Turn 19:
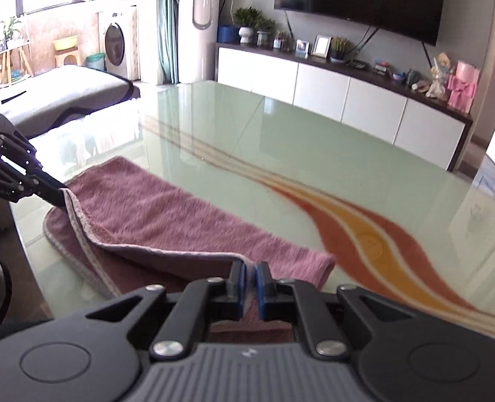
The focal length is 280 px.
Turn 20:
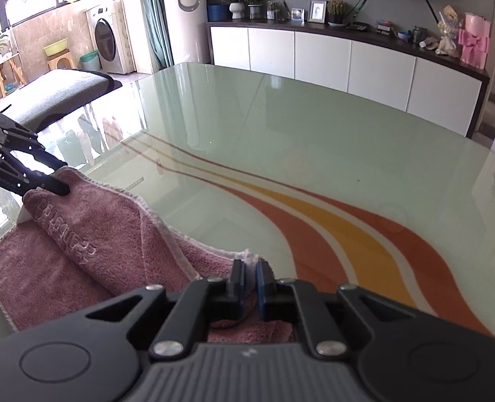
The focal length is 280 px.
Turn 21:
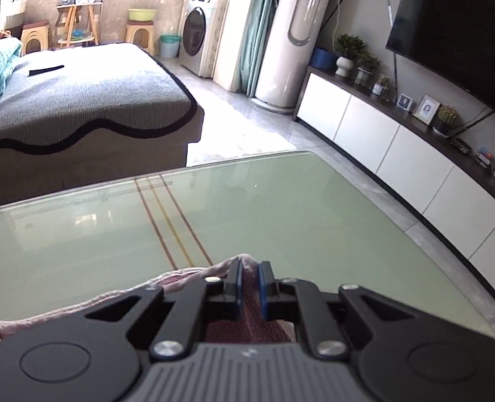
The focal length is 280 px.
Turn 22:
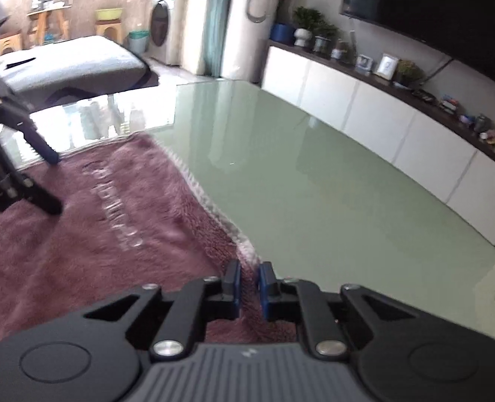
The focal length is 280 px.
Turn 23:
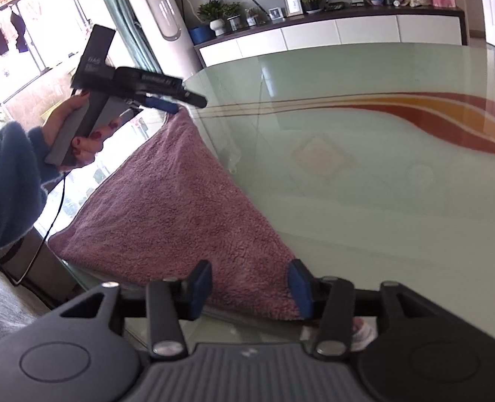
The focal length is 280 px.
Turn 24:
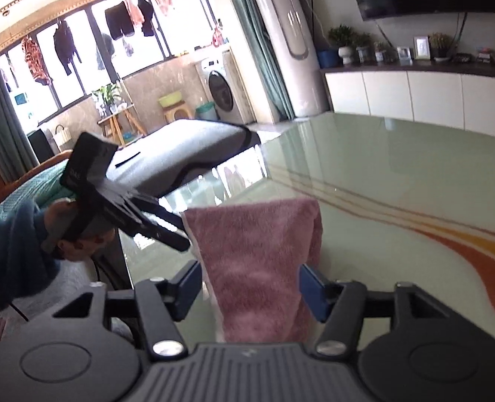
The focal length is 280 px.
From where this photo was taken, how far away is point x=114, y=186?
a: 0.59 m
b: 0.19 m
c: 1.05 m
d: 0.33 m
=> d
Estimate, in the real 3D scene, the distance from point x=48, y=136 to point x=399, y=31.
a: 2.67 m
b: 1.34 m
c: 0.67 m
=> a
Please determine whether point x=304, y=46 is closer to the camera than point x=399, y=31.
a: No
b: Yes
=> a
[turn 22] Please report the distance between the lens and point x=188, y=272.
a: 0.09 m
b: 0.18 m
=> b
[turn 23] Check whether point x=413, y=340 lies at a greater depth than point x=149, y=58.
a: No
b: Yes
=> a
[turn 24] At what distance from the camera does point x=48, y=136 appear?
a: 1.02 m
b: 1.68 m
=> b
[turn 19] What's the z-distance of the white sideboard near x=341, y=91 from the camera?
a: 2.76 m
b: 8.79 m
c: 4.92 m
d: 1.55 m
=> d
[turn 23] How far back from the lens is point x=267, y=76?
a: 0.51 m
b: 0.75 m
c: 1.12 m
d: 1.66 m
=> a
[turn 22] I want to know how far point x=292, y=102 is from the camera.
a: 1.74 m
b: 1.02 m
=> a
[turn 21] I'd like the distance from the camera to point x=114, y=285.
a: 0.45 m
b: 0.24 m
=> b
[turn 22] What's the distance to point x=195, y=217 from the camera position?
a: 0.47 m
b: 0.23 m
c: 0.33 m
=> b
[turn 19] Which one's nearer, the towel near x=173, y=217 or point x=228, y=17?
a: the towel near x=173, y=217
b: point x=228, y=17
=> a
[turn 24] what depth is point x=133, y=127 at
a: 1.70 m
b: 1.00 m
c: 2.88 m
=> c
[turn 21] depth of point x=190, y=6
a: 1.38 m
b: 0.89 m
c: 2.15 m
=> c
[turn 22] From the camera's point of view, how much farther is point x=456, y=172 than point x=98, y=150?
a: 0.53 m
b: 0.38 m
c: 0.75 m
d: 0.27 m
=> c
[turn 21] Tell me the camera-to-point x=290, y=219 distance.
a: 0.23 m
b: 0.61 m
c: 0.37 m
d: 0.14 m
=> c
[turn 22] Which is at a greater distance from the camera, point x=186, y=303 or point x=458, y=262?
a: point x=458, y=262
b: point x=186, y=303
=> a
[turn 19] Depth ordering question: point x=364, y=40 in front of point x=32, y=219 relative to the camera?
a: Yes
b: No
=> b
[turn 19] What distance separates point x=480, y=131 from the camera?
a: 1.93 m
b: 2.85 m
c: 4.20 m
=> a
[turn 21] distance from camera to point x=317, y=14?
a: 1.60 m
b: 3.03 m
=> a
